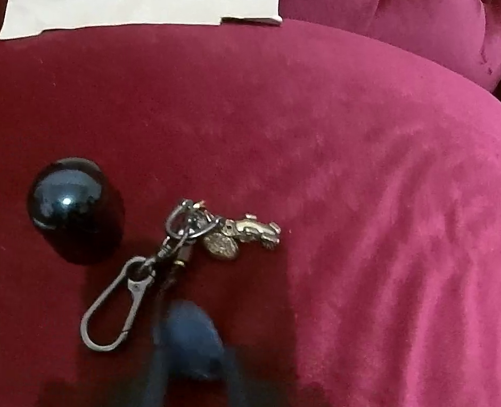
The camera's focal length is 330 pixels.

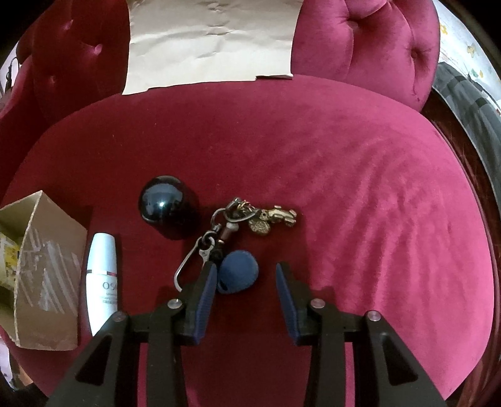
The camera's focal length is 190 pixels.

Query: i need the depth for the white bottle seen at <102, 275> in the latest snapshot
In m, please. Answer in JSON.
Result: {"result_m": 0.104}
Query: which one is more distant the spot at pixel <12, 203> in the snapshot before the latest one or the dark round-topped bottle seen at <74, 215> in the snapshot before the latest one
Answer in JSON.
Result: {"result": "spot at pixel <12, 203> in the snapshot before the latest one"}
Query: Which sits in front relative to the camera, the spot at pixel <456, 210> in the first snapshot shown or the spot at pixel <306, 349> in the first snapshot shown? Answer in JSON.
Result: {"result": "spot at pixel <306, 349> in the first snapshot shown"}
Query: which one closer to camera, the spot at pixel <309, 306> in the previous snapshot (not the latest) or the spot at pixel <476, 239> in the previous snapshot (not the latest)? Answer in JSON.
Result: {"result": "spot at pixel <309, 306> in the previous snapshot (not the latest)"}
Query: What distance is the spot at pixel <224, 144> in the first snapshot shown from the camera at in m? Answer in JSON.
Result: {"result_m": 0.186}
